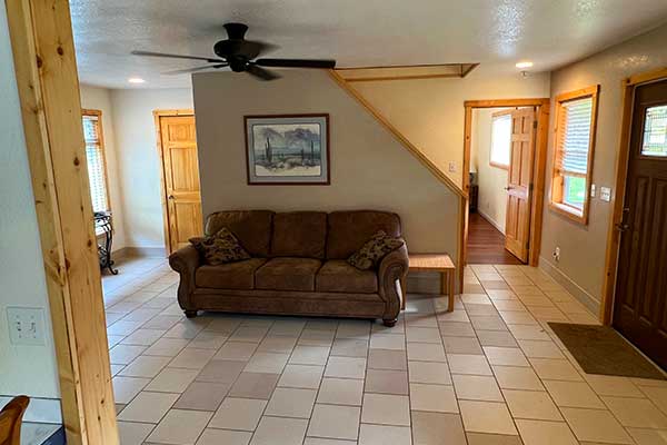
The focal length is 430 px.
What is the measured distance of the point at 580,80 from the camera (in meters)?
4.38

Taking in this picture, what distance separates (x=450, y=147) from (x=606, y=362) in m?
3.19

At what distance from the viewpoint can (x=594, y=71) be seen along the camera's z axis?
13.5 ft

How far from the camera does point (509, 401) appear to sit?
8.94 feet

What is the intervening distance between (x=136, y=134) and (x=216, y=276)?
10.5ft

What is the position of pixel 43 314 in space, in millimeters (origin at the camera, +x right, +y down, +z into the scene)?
(-823, 261, 1232)

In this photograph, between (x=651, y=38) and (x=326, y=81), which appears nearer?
(x=651, y=38)

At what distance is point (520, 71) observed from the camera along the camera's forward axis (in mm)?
5125

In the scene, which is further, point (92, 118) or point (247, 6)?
point (92, 118)

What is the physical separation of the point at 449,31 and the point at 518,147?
3.28m

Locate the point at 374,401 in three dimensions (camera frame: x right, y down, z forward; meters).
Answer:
(0.26, 1.13, 2.75)

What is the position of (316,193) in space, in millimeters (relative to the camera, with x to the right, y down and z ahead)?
(-190, -325, 4781)

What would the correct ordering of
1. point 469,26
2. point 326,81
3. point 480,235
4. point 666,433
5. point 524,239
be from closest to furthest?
1. point 666,433
2. point 469,26
3. point 326,81
4. point 524,239
5. point 480,235

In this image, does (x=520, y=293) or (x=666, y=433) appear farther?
(x=520, y=293)

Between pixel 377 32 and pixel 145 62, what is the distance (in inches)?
91.4

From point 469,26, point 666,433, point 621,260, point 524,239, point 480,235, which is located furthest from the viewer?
point 480,235

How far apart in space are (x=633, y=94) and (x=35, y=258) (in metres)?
4.07

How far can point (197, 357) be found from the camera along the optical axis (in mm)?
3367

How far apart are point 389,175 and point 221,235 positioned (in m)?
1.87

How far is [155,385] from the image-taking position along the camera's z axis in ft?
9.77

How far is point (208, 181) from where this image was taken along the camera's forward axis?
4.92 m

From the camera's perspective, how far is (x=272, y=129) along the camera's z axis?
15.5 ft

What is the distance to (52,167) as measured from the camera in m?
1.17
